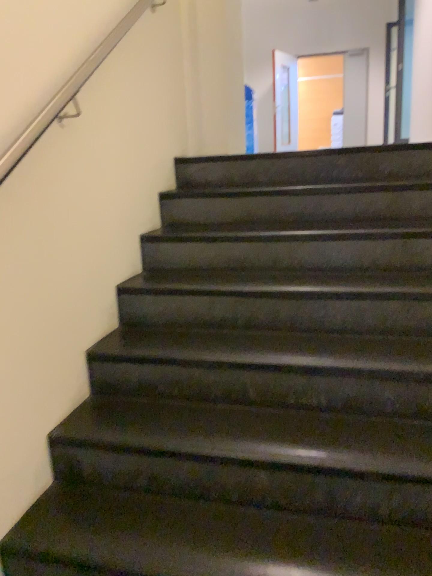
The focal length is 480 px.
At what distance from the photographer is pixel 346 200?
2.13 m

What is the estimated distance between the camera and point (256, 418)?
1506mm

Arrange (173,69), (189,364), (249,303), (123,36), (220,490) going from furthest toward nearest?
(173,69), (123,36), (249,303), (189,364), (220,490)

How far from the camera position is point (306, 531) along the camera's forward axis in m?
1.25

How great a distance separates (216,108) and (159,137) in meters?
0.46

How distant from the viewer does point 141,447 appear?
55.3 inches

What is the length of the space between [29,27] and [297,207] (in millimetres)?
1256

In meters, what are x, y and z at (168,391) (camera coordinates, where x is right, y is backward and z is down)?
(-0.16, -1.62, 0.37)

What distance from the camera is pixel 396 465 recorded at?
127cm

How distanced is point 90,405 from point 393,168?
1687 millimetres

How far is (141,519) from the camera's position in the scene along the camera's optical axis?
4.38ft

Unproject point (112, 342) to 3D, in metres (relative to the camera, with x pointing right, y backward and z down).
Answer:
(-0.38, -1.80, 0.23)

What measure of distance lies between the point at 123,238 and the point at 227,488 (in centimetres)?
109

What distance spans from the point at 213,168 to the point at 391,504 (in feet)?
5.84

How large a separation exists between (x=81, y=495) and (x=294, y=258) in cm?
115

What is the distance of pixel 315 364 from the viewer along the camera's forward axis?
59.7 inches

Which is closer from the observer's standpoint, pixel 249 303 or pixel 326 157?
pixel 249 303

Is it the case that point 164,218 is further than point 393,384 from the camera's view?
Yes

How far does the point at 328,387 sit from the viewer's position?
1489mm

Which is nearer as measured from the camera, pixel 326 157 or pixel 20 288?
pixel 20 288

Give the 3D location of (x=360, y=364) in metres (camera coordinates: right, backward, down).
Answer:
(0.45, -1.49, 0.26)

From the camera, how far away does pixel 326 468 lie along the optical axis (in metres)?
1.28

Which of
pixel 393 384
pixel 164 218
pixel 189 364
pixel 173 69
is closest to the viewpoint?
pixel 393 384
